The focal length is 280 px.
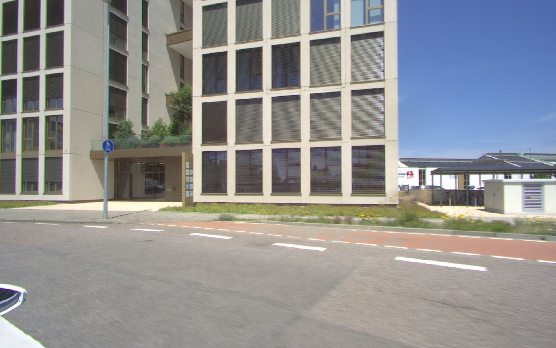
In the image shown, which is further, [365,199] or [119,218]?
[365,199]

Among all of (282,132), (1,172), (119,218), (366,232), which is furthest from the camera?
(1,172)

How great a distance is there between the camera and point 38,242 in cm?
714

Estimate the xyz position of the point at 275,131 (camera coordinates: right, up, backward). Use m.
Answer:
(-0.20, 3.23, -19.91)

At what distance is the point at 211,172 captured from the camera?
21.3 m

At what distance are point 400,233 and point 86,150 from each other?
89.1 feet

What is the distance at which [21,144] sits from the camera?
84.7ft

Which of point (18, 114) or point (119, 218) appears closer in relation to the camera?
point (119, 218)

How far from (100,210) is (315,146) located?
1378 centimetres

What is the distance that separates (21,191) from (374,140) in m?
30.5

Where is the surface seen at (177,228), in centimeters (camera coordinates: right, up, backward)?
(-340, -160, -958)

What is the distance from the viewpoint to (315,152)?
1950 centimetres

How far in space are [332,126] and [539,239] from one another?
13.0 m

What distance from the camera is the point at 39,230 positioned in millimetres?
9358

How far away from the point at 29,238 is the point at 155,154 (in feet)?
56.6

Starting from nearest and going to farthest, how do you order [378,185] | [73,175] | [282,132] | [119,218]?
[119,218] < [378,185] < [282,132] < [73,175]

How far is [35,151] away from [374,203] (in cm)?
2923

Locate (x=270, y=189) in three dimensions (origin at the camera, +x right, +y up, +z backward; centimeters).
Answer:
(-57, -69, -1977)

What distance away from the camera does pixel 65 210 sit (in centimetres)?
1699

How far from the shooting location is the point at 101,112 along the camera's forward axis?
26.8 metres

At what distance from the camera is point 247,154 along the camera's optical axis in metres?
20.6

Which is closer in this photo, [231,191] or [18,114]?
[231,191]

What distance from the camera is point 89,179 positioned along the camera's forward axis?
25684 millimetres
